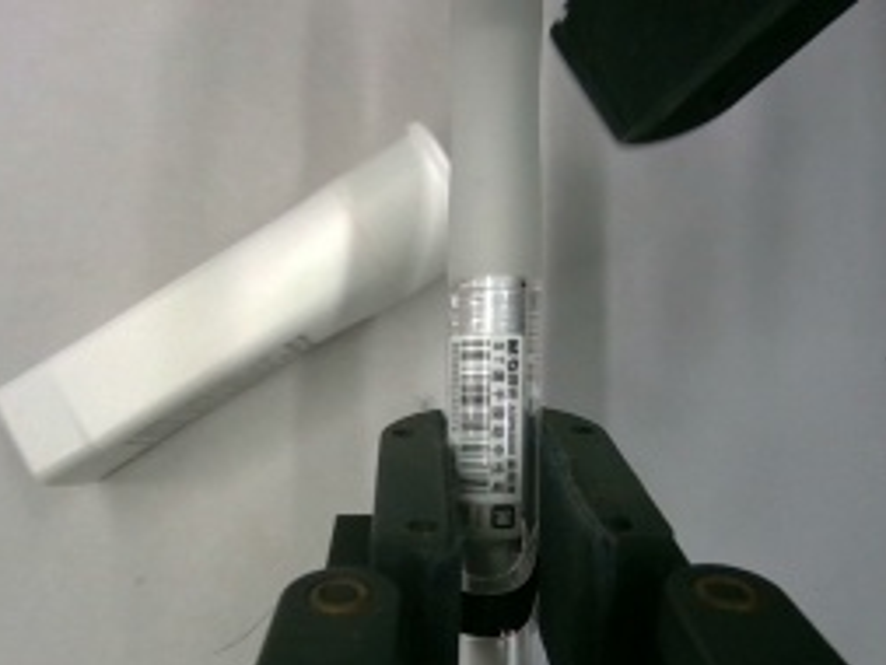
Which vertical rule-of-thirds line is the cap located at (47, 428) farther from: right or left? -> right
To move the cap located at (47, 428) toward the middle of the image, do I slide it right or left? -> right
